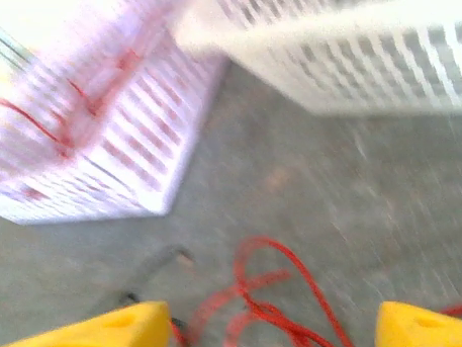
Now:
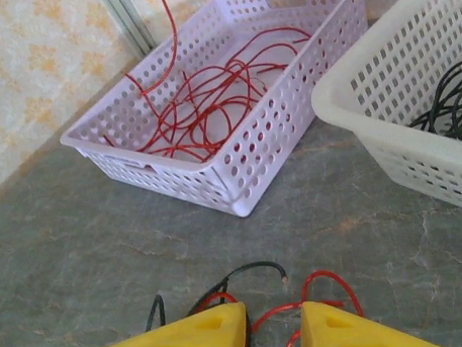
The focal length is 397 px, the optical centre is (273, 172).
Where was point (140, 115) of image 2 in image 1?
[37, 146]
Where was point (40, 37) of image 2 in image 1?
out of view
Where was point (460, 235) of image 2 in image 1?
[402, 145]
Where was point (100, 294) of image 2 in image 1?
out of view
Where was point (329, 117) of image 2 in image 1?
[194, 47]
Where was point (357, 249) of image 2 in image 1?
[292, 203]
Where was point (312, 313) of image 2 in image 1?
on the gripper
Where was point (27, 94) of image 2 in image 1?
out of view
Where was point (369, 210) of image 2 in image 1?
[296, 156]
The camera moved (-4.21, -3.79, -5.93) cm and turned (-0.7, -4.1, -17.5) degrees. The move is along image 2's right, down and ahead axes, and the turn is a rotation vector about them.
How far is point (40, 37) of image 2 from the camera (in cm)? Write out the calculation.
Same point in image 1: out of view, so can't triangulate
Depth by eye ≈ 69.4 cm
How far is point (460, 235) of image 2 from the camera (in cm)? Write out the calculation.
Same point in image 1: (402, 145)
Lens distortion: small
Without the rotation = (402, 145) rotated by (0.7, 4.1, 17.5) degrees = (437, 185)
Disparity in y = 185 - 235 = -50 px
Pixels from centre = 185 - 172 = 13 px
Depth = (focal length * move down - pixels from centre * move ahead) / disparity = (397 * (-3.79) - 13 * (-5.93)) / (-50) = (-1504.63 - (-77.09)) / (-50) = -1427.54 / (-50) = 28.6 cm
